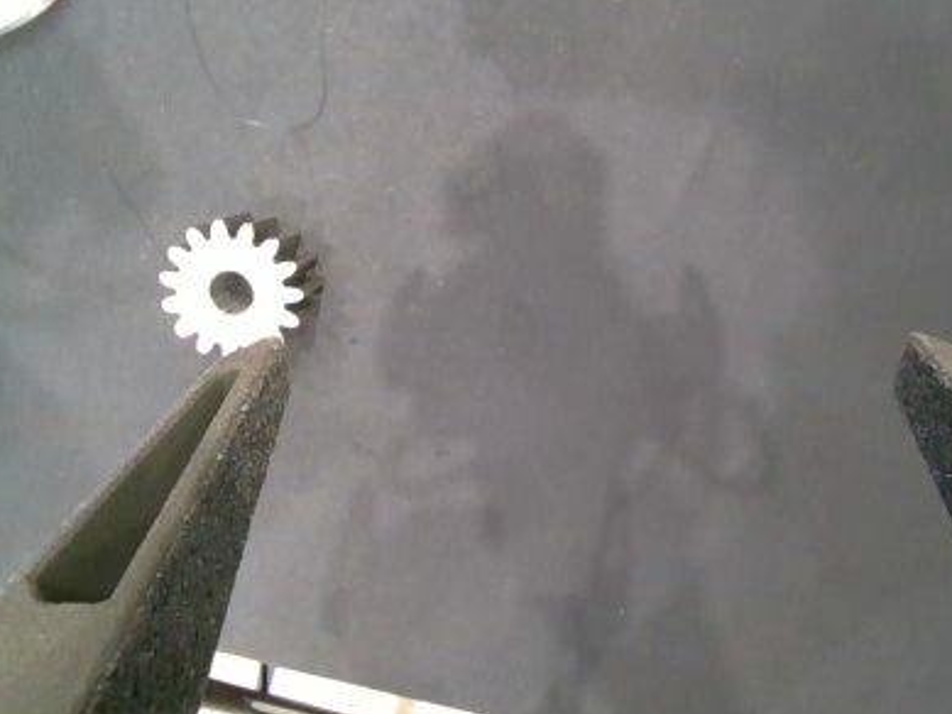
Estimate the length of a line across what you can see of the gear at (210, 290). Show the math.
True span ≈ 5.1 cm
Edge pixels: (162, 305), (298, 265)
Span in the image = √((298 - 162)² + (305 - 265)²) = 142 px
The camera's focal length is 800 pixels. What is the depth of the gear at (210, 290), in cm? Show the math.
Depth = focal length · true span / span in the image = 800 · 5.1 / 142 = 28.7 cm
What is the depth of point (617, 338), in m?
0.314
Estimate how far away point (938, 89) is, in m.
0.286
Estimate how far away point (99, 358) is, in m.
0.317
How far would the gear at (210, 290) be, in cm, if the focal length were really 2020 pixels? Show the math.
Depth = focal length · true span / span in the image = 2020 · 5.1 / 142 = 72.5 cm
